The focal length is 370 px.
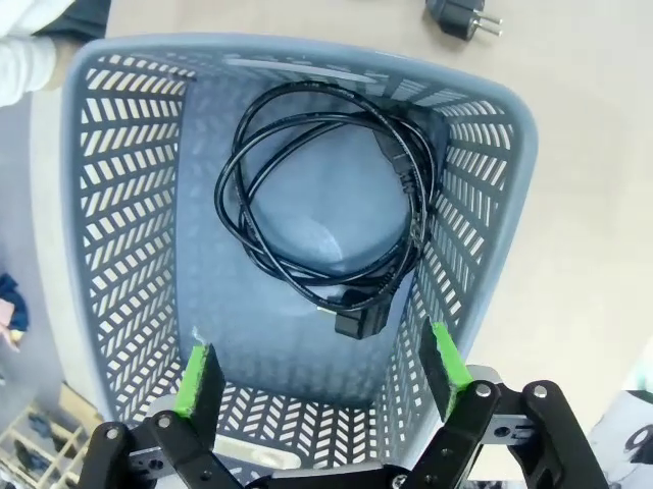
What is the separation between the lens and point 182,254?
1.004 feet

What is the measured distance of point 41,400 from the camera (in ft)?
6.390

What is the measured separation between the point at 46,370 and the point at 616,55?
2.730 meters

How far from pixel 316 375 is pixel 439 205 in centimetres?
19.4

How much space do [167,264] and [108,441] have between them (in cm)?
23.1

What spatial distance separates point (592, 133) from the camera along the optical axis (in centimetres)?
23.0

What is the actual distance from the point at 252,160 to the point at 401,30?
145 millimetres

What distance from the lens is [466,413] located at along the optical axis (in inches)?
3.35

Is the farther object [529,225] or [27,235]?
[27,235]

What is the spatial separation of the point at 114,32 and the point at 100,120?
14.5cm

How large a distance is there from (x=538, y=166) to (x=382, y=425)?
0.818 ft

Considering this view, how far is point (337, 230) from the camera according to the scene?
28.1cm

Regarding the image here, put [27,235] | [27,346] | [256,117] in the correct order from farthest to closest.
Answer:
[27,346] → [27,235] → [256,117]

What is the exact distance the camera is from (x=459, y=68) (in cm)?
23.0

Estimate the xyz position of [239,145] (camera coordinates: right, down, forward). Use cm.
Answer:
(-6.3, -7.5, 25.3)

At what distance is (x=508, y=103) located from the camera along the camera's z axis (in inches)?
4.89

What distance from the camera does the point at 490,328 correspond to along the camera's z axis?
30.3 centimetres

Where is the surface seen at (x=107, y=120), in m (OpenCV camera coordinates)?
(-0.127, -0.075, 0.179)

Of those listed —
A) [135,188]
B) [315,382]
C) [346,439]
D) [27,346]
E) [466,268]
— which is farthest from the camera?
[27,346]

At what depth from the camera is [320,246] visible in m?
0.288

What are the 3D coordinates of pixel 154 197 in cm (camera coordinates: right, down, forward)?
(-12.9, -4.0, 25.4)

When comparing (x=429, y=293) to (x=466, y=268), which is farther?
(x=429, y=293)
